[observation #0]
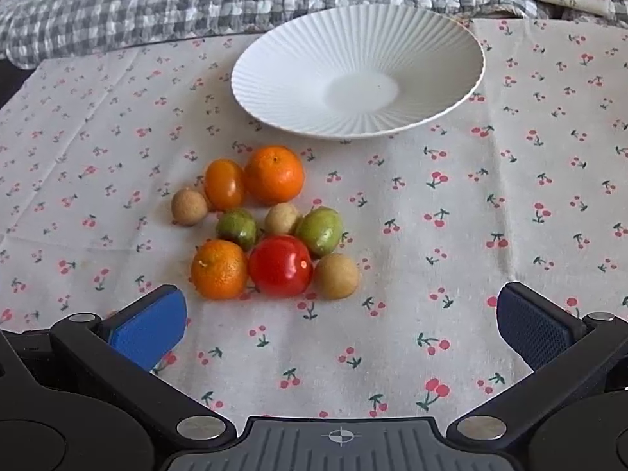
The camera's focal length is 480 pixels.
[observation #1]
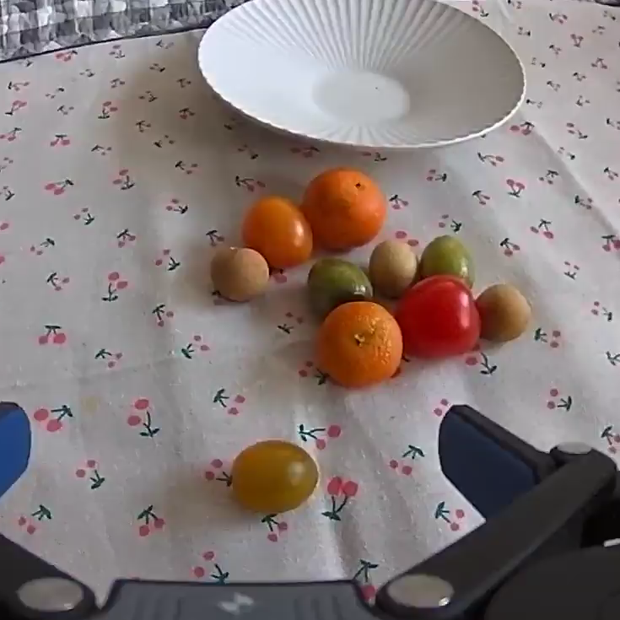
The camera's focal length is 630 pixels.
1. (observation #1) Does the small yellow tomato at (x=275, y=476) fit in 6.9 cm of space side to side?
Yes.
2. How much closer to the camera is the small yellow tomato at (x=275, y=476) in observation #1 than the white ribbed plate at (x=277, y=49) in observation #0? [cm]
22.1 cm.
